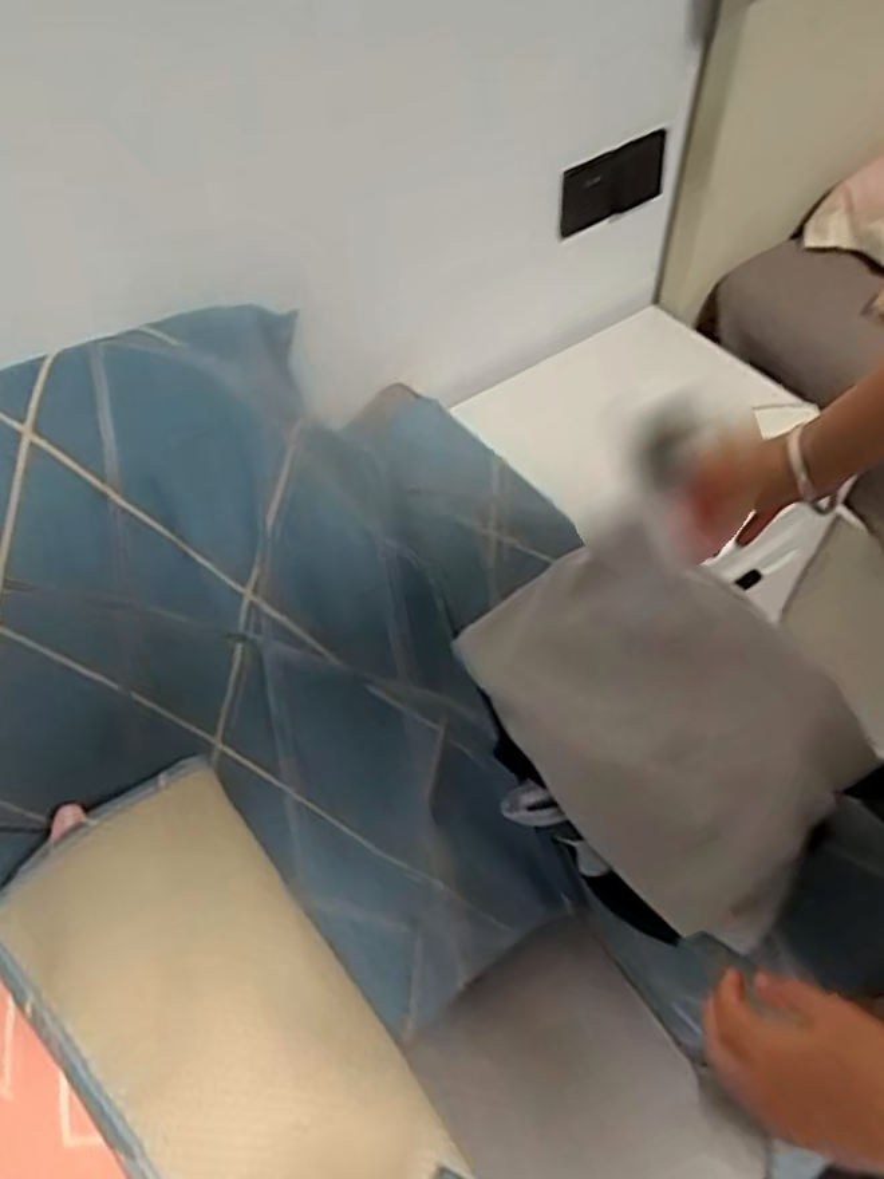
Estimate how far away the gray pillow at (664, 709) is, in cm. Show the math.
Edges: (474, 621), (774, 924)
Physical size ~ 36.5 cm
Size in pixels = sqrt((774 - 474)**2 + (924 - 621)**2) = 426 px
Focal length ~ 860 px
Distance = focal length * physical size / size in pixels = 860 * 36.5 / 426 = 73.7 cm
